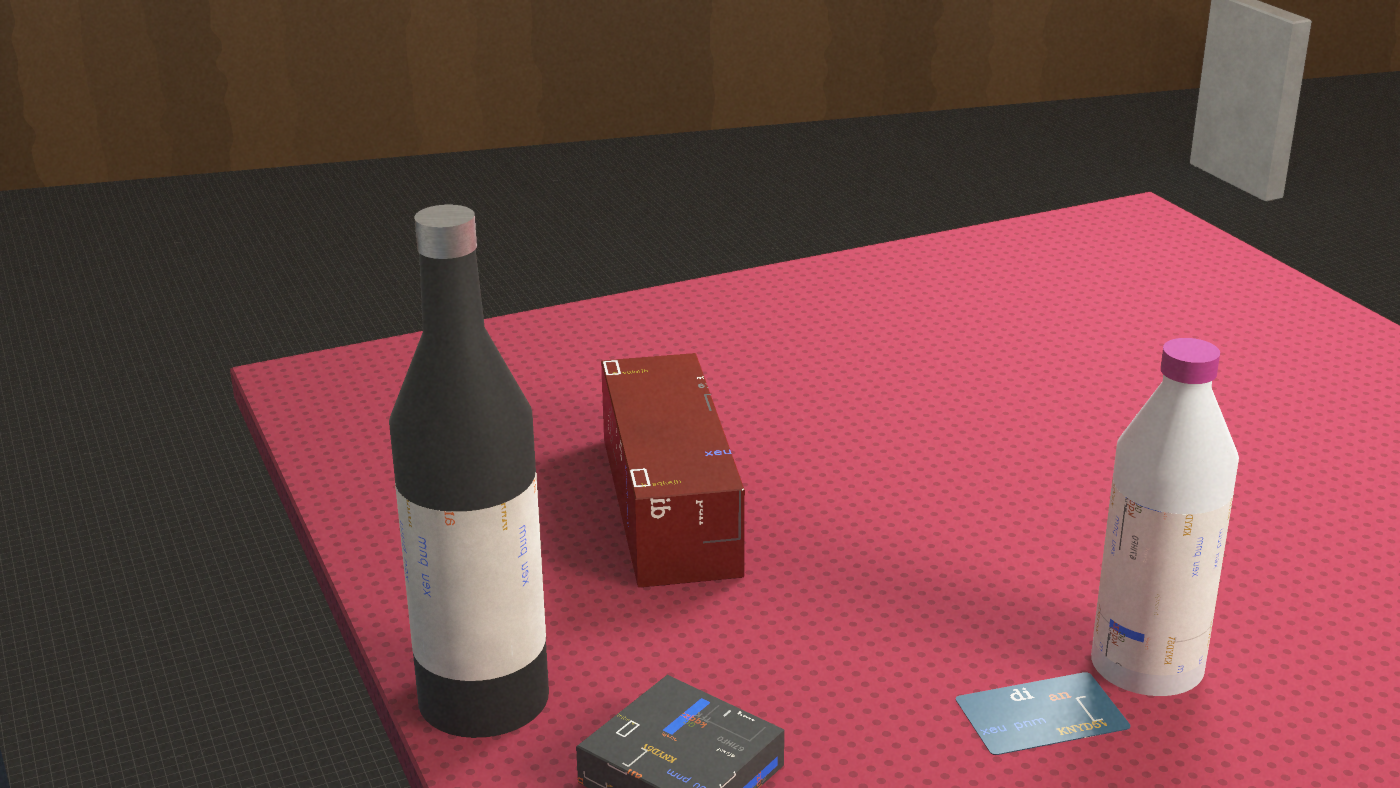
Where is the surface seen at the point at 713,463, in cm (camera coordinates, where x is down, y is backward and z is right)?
(4.5, -111.6, 0.9)

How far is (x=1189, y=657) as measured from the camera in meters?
1.000

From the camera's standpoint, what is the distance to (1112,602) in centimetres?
100.0

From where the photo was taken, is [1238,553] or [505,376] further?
[1238,553]

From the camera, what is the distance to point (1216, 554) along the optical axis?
3.194 ft

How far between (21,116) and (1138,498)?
12.192 ft

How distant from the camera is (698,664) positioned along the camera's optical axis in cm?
103.9

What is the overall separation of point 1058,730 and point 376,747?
60.37 inches

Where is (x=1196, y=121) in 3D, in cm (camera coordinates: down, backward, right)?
(-66.2, -421.8, 120.6)

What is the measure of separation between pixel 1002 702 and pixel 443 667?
321 mm

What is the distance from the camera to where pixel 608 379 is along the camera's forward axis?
1.220 metres

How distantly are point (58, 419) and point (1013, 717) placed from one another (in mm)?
2560

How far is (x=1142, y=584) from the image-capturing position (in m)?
0.979

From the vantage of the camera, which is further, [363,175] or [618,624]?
[363,175]

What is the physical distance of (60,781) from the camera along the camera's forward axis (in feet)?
7.508

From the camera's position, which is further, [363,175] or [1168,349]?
[363,175]

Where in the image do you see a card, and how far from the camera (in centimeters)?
[1041,713], 99.5 centimeters

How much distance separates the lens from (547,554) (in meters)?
1.145
